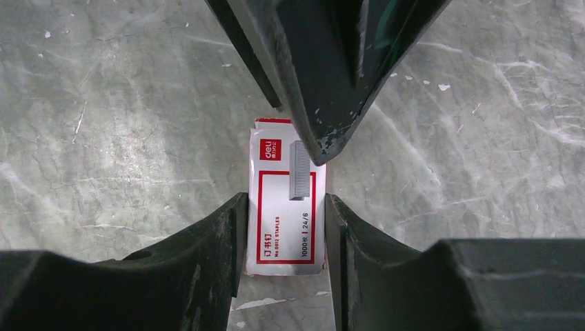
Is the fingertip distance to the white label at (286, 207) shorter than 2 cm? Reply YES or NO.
YES.
